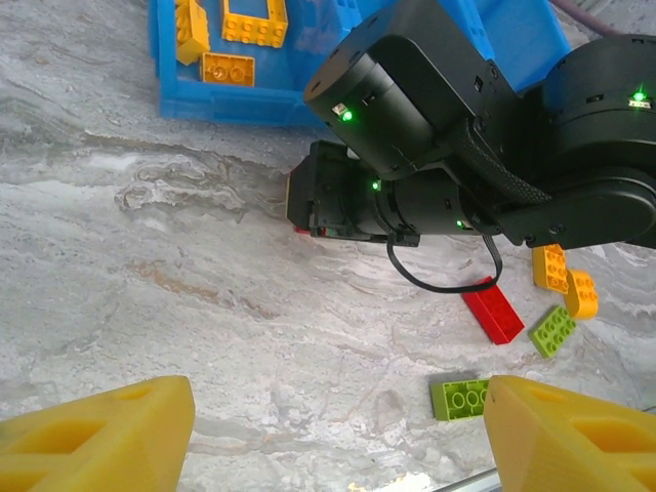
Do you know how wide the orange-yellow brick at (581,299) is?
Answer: 3.4 cm
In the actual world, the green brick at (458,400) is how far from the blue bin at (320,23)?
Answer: 36.5 cm
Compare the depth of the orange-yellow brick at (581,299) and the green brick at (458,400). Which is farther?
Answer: the orange-yellow brick
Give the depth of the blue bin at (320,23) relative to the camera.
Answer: 36.7 cm
